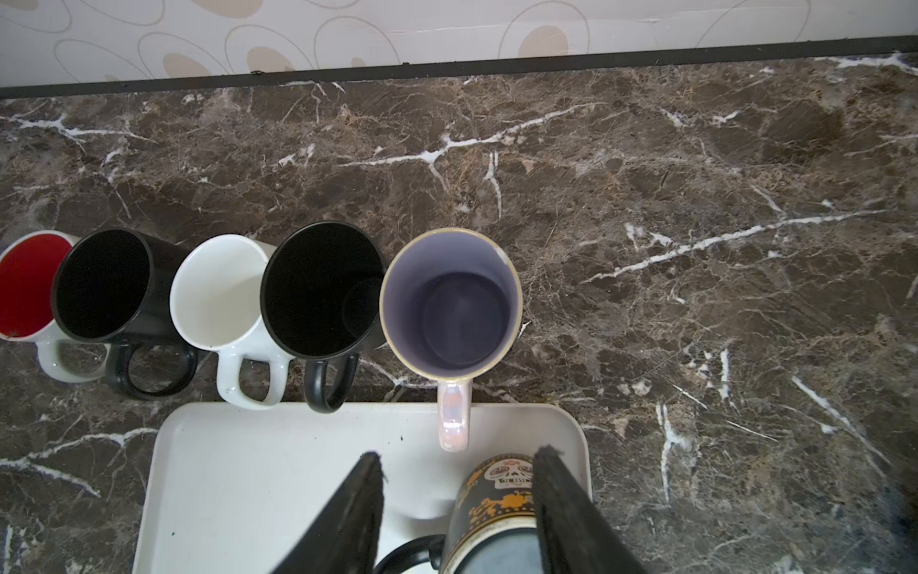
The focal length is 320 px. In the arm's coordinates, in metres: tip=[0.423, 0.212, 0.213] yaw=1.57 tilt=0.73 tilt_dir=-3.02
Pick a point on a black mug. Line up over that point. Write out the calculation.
Black mug: pixel (116, 271)
Going straight down, the gripper lands at: (479, 405)
Offset right in the picture ≈ -0.303 m
Offset up in the picture ≈ 0.104 m
Picture right, in the arm's axes = (cos(yaw), sin(yaw)) = (cos(1.57), sin(1.57)) = (0.001, 1.000)
Picture up, in the arm's axes = (-sin(yaw), cos(yaw)) = (-1.000, 0.001)
Move = offset right · picture right + offset up · picture up = -0.303 · (0.001, 1.000) + 0.104 · (-1.000, 0.001) = (-0.104, -0.303) m
New position = tip + move = (0.423, 0.212) + (-0.104, -0.303) = (0.319, -0.091) m
Length of the move = √((-0.104)² + (-0.303)²) = 0.320 m
Lined up already (within 0.02 m)? 0.320 ≥ 0.02, so no
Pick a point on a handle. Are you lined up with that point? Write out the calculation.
Handle: pixel (313, 379)
Going straight down, the gripper lands at: (479, 405)
Offset right in the picture ≈ -0.107 m
Offset up in the picture ≈ 0.021 m
Picture right, in the arm's axes = (cos(yaw), sin(yaw)) = (cos(1.57), sin(1.57)) = (0.001, 1.000)
Picture up, in the arm's axes = (-sin(yaw), cos(yaw)) = (-1.000, 0.001)
Move = offset right · picture right + offset up · picture up = -0.107 · (0.001, 1.000) + 0.021 · (-1.000, 0.001) = (-0.021, -0.107) m
New position = tip + move = (0.423, 0.212) + (-0.021, -0.107) = (0.402, 0.105) m
Length of the move = √((-0.021)² + (-0.107)²) = 0.109 m
Lined up (within 0.02 m)? 0.109 ≥ 0.02, so no
